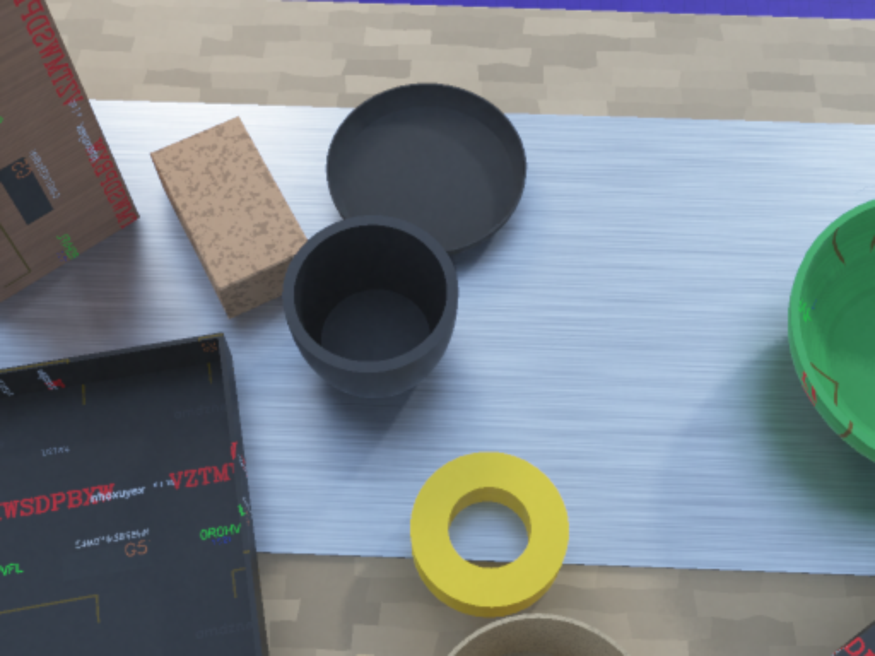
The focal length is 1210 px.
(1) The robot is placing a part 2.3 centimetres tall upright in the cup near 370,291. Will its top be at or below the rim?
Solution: Yes
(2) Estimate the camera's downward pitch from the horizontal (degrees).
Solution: 65
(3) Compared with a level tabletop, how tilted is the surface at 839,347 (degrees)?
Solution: 1
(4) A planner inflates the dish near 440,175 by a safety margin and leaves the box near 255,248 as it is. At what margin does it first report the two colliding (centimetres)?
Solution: 2.0
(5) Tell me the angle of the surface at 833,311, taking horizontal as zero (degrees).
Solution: 40
